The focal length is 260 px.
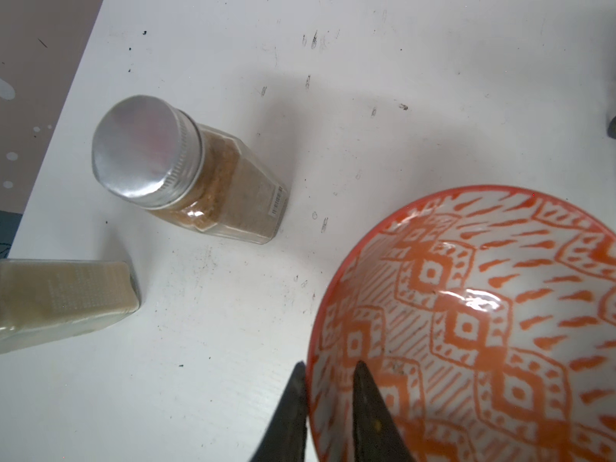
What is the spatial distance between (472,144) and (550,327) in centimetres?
13.4

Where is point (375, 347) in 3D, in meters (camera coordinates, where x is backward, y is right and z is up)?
(-0.117, 0.031, -0.049)

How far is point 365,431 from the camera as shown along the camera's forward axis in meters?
0.063

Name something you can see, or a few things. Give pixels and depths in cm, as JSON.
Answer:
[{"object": "silver-capped spice jar", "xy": [185, 171], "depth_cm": 11.0}]

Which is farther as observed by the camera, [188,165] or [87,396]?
[87,396]

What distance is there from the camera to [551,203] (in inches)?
2.91

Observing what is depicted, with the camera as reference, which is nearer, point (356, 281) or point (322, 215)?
point (356, 281)

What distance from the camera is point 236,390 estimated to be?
205 mm

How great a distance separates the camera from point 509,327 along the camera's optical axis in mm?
109

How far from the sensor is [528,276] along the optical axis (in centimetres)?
9.9

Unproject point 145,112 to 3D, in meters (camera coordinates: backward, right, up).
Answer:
(-0.110, -0.065, 0.045)

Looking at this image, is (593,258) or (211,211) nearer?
(593,258)

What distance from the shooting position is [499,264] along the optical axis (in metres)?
0.103

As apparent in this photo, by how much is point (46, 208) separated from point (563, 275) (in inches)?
15.03

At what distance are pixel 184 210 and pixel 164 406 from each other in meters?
0.172

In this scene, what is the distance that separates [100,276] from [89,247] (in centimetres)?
6.2

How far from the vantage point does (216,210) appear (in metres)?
0.134

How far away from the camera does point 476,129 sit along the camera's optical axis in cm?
18.6
